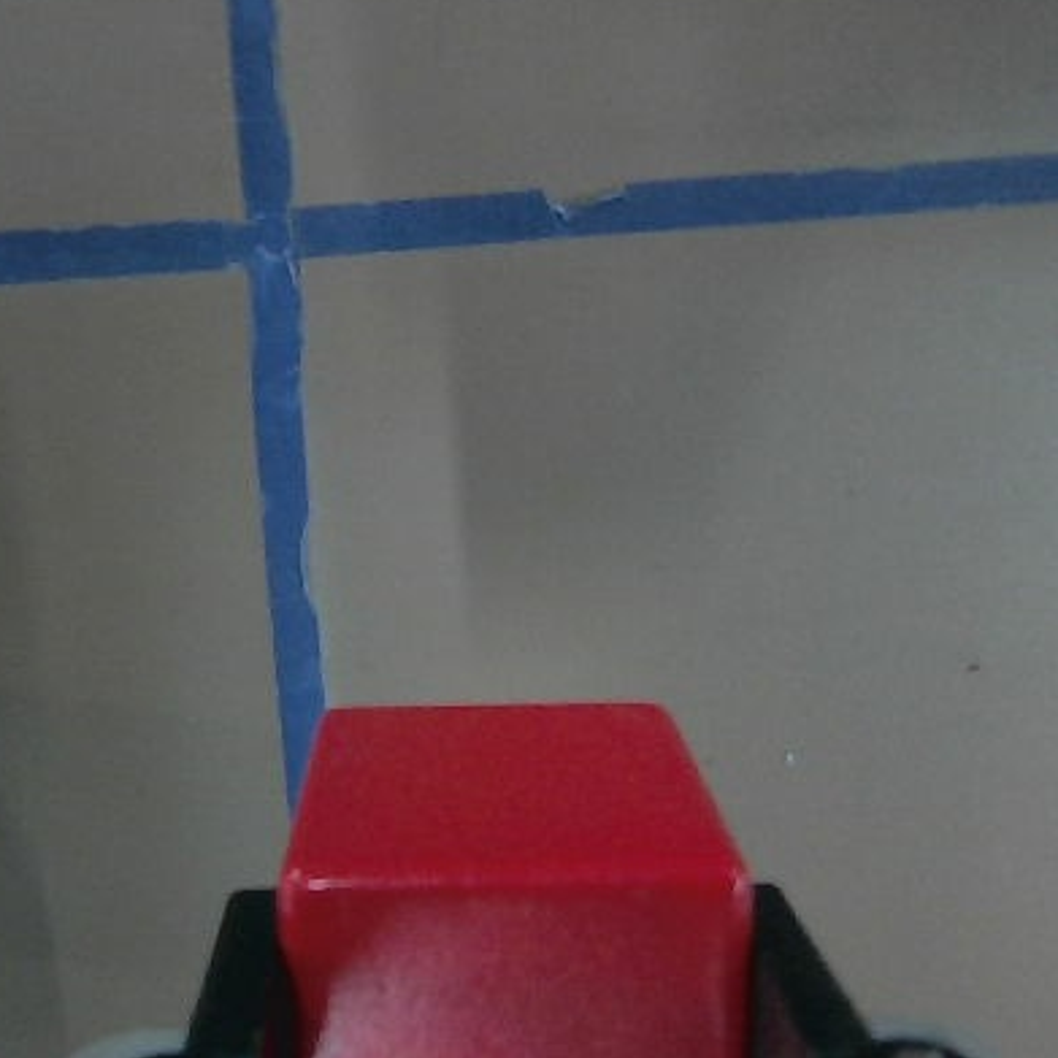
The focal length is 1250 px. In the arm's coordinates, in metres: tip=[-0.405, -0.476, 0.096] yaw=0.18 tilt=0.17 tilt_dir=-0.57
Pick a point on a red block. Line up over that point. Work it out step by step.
Red block: pixel (518, 886)
Spot straight below the gripper: (499, 955)
Offset right in the picture ≈ -0.002 m
Offset up in the picture ≈ 0.022 m
Picture right, in the arm's axes = (cos(yaw), sin(yaw)) = (cos(0.18), sin(0.18)) = (0.984, 0.179)
Picture up, in the arm's axes = (-sin(yaw), cos(yaw)) = (-0.179, 0.984)
Move = offset right · picture right + offset up · picture up = -0.002 · (0.984, 0.179) + 0.022 · (-0.179, 0.984) = (-0.006, 0.021) m
New position = tip + move = (-0.405, -0.476) + (-0.006, 0.021) = (-0.411, -0.455) m
Length of the move = √((-0.006)² + 0.021²) = 0.022 m
Lined up before moving (within 0.02 m)? 0.022 ≥ 0.02, so no
